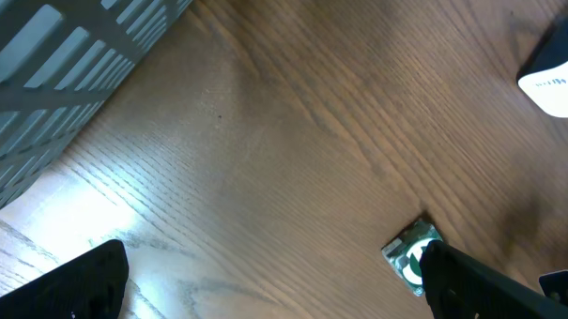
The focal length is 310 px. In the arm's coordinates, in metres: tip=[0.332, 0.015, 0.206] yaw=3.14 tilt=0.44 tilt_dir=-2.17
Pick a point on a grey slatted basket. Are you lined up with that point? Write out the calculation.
Grey slatted basket: pixel (64, 34)
Where the gripper would land: (215, 163)
Gap right in the image ≈ -0.067 m
Gap up in the image ≈ 0.074 m
Image right, in the arm's axes = (cos(yaw), sin(yaw)) = (cos(3.14), sin(3.14)) = (-1.000, 0.002)
Image up, in the arm's axes = (-sin(yaw), cos(yaw)) = (-0.002, -1.000)
Move = gap right × image right + gap up × image up = -0.067 × (-1.000, 0.002) + 0.074 × (-0.002, -1.000) = (0.067, -0.074) m
Target = tip + move = (0.332, 0.015) + (0.067, -0.074) = (0.399, -0.059) m
Length of the move = √(0.067² + (-0.074)²) = 0.100 m
Lined up (within 0.02 m)? 0.100 ≥ 0.02, so no
